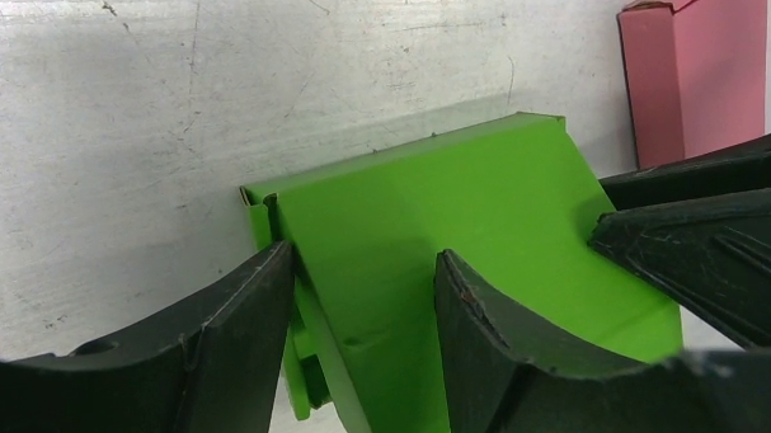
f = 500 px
the smooth pink box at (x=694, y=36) lateral displacement from the gripper axis: 0.15 m right
TCP to the smooth pink box along tool axis: 0.13 m
